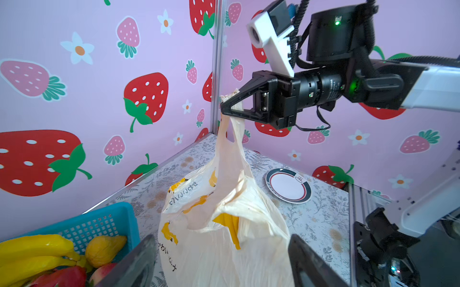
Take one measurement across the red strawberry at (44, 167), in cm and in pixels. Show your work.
Real size: about 15.9 cm
Endpoints: (43, 129), (46, 193)
Apparent size = sqrt((46 - 43)^2 + (193 - 129)^2) = 64 px
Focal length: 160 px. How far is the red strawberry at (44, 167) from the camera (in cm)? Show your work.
Distance = focal length * real size / apparent size = 160 * 15.9 / 64 = 39.8 cm
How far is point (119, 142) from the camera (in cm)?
54.6
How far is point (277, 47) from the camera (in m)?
0.216
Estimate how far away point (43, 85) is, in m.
0.358
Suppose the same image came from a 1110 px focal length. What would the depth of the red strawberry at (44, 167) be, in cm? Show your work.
Distance = focal length * real size / apparent size = 1110 * 15.9 / 64 = 275.8 cm
